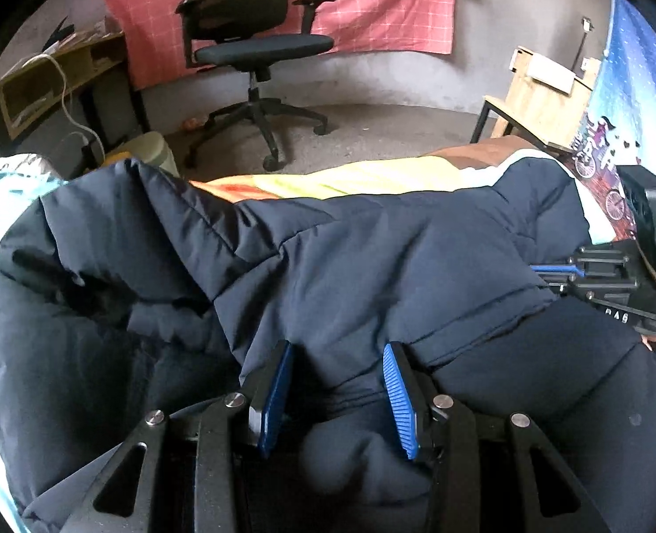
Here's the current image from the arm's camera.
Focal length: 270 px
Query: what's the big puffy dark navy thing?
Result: a padded jacket
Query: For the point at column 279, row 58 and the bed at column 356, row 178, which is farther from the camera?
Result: The point at column 279, row 58
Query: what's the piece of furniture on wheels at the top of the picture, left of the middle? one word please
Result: chair
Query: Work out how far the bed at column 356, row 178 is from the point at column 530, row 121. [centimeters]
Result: About 91.4 centimetres
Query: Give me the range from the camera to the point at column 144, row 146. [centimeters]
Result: About 52.6 centimetres
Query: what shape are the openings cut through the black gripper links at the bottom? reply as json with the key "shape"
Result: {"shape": "triangle"}
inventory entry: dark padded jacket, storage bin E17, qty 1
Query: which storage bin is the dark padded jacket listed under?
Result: bin E17
